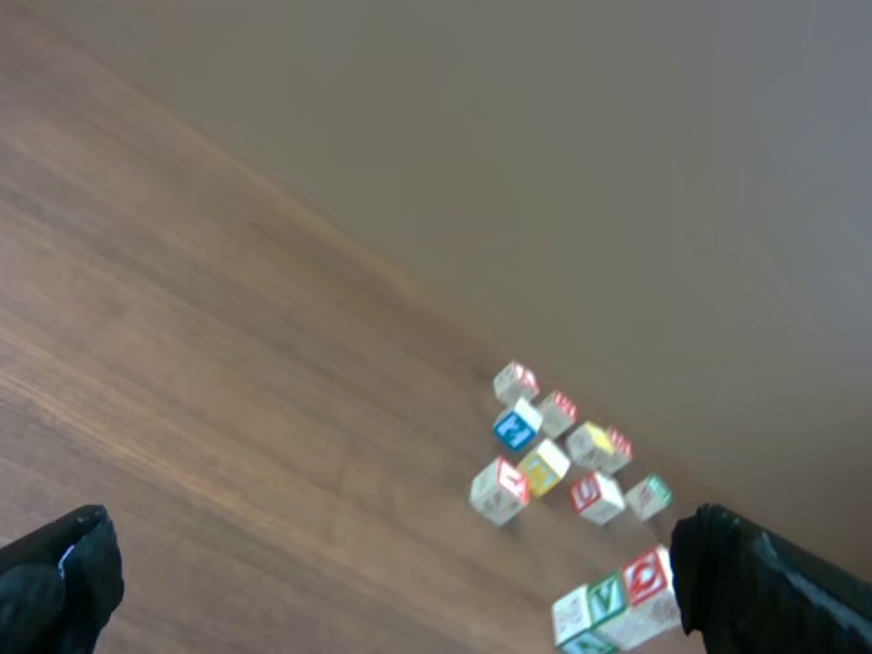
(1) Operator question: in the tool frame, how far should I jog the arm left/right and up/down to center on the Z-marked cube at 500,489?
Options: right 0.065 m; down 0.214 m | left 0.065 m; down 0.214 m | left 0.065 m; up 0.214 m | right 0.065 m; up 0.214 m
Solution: right 0.065 m; down 0.214 m
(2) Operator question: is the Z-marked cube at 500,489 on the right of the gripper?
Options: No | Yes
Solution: Yes
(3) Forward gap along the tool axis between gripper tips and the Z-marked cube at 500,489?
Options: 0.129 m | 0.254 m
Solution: 0.254 m
